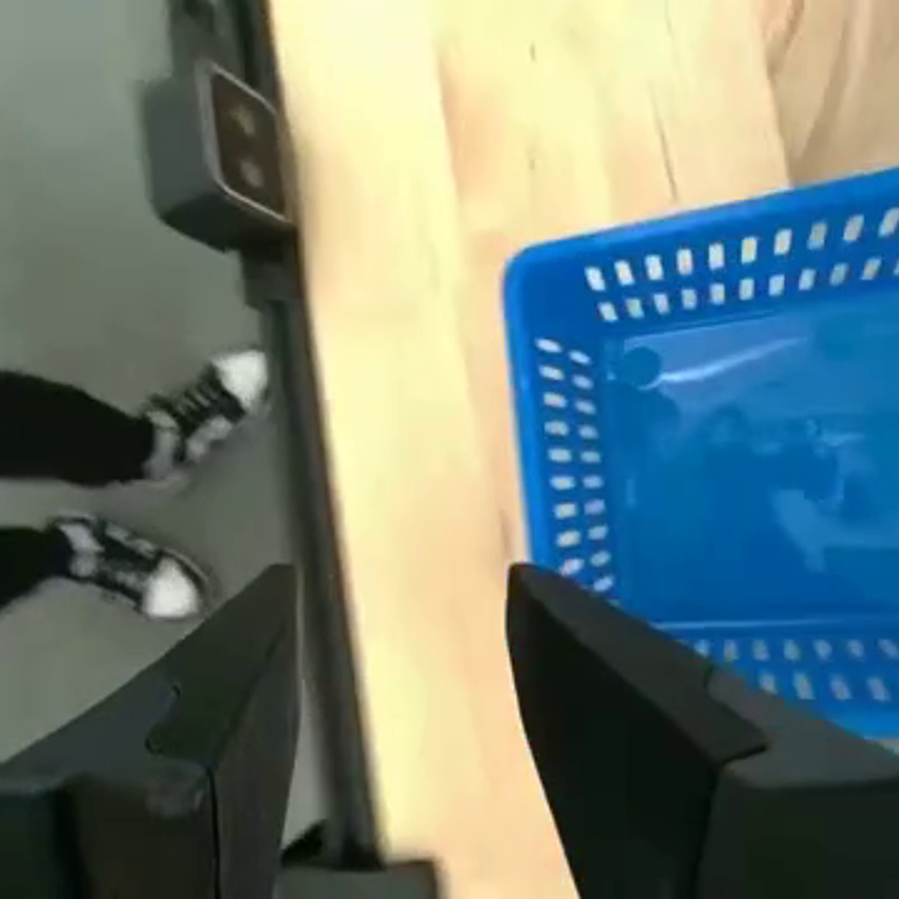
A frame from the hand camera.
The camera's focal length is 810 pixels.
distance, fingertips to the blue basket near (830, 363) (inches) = 6.4
